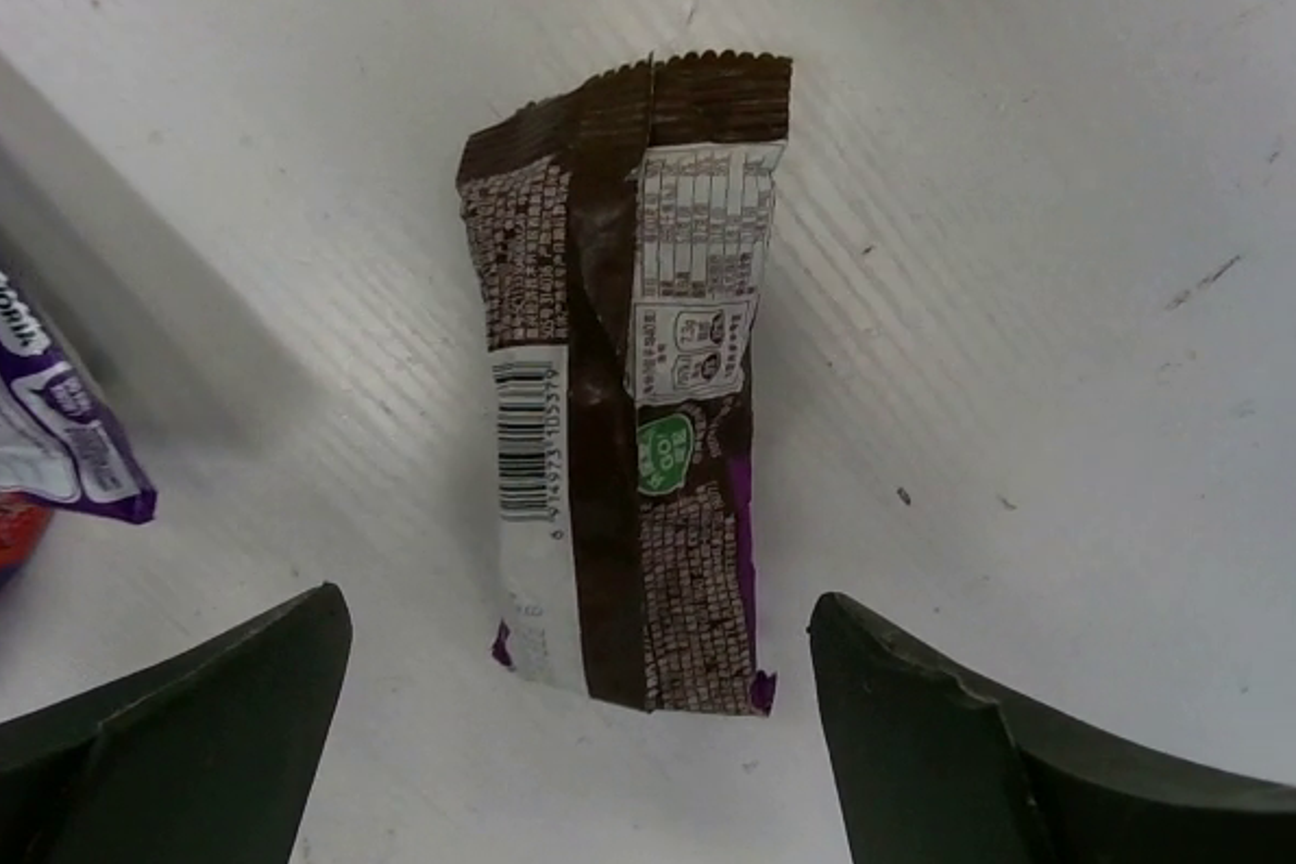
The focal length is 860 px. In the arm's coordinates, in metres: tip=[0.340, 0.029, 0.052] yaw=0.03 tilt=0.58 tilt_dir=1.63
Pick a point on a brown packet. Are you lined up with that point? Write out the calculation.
Brown packet: at (615, 199)
Spot straight below the gripper: (579, 592)
Offset right in the image ≈ 0.006 m
Offset up in the image ≈ 0.068 m
Image right, in the arm's axes = (cos(yaw), sin(yaw)) = (cos(0.03), sin(0.03)) = (1.000, 0.030)
Image up, in the arm's axes = (-sin(yaw), cos(yaw)) = (-0.030, 1.000)
Move = offset right × image right + offset up × image up = 0.006 × (1.000, 0.030) + 0.068 × (-0.030, 1.000) = (0.004, 0.068) m
Target = tip + move = (0.340, 0.029) + (0.004, 0.068) = (0.344, 0.097) m
Distance to move = √(0.004² + 0.068²) = 0.068 m
Lined up (within 0.02 m)? 0.068 ≥ 0.02, so no
